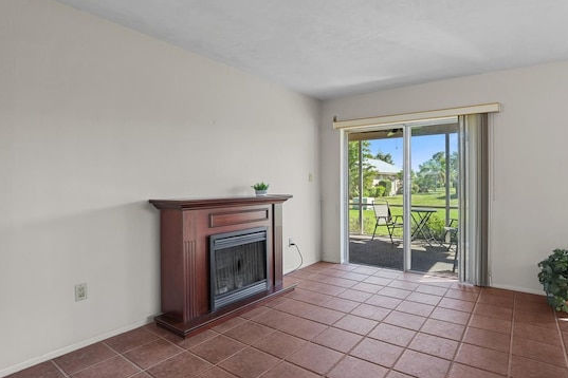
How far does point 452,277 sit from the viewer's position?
401 centimetres

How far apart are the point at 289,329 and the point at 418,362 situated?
3.30 ft

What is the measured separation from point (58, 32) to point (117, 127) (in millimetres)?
723

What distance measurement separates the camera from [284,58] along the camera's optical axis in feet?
10.8

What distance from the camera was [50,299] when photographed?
2.33 meters

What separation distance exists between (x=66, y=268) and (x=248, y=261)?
150 centimetres

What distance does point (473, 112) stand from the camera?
3.59m

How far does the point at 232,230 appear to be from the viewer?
123 inches

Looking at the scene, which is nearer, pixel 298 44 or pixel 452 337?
pixel 452 337

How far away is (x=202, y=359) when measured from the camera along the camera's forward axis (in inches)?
90.3

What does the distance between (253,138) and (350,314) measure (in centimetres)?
215

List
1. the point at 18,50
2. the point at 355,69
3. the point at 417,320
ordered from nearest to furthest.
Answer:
1. the point at 18,50
2. the point at 417,320
3. the point at 355,69

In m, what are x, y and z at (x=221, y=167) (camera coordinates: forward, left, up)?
(3.48, 0.65, 0.23)

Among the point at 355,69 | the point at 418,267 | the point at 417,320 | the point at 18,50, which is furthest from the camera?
the point at 418,267

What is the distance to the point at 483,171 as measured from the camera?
3591 mm

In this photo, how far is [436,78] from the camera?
379 cm

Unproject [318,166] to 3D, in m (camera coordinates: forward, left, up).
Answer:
(4.98, -0.54, 0.35)

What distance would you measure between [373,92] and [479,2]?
2280mm

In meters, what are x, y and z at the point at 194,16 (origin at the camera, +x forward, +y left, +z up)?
(2.47, 0.67, 1.29)

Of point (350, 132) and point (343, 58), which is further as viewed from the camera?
point (350, 132)

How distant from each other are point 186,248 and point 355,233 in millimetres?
3023

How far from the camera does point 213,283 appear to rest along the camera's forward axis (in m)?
2.90

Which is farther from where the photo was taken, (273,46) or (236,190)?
(236,190)
